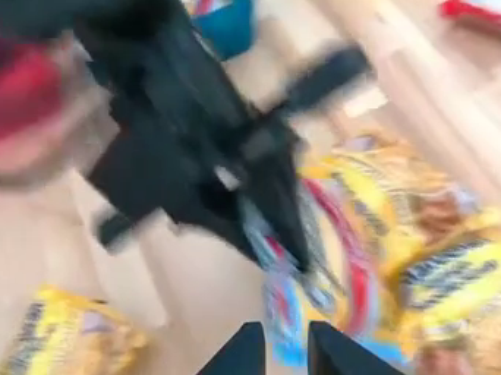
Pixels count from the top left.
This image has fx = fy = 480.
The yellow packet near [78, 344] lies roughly 300mm from the fingertips.
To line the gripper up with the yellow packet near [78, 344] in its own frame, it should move 141mm to the left and 137mm down.
